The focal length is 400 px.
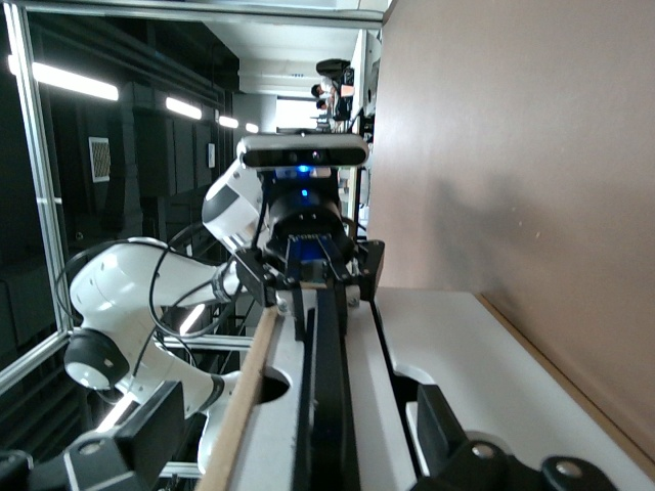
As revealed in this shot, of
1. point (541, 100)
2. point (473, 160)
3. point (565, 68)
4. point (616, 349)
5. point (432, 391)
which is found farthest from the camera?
point (473, 160)

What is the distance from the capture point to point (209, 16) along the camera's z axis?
122.9cm

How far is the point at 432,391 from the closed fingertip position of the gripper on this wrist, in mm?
54

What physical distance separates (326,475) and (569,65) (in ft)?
0.955

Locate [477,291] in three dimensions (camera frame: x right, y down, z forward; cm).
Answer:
(15.2, 4.5, 40.7)

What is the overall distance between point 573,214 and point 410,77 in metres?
0.615

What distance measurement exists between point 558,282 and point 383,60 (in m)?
1.103

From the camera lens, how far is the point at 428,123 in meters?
0.638

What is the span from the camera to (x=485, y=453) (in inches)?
4.02

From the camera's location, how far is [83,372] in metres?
0.573

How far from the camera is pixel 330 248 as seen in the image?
31.8 centimetres

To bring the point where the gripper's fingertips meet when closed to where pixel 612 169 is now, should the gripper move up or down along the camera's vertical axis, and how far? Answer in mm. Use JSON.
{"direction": "up", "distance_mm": 104}

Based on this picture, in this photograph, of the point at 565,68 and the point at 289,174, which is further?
the point at 289,174

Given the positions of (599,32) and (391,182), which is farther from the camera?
(391,182)

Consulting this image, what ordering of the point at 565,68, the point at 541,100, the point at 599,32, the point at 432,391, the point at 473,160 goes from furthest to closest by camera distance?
the point at 473,160
the point at 541,100
the point at 565,68
the point at 599,32
the point at 432,391

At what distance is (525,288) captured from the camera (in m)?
0.312

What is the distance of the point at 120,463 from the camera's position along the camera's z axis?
10.1cm

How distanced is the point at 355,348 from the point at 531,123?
8.91 inches

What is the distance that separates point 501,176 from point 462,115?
0.149 metres

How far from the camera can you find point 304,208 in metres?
0.333

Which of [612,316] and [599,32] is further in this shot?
[599,32]

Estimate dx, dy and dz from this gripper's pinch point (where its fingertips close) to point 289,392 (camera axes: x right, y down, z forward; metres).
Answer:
(-0.011, 0.019, 0.050)

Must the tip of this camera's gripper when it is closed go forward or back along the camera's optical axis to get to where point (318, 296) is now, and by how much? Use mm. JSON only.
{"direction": "forward", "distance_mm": 103}

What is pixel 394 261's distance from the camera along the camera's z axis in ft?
2.858

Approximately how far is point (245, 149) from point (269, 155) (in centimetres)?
2.0

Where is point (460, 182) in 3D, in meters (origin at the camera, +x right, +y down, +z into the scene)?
(0.156, -0.078, 0.475)

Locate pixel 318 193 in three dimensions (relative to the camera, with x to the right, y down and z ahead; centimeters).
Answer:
(-1.0, -4.7, 34.9)
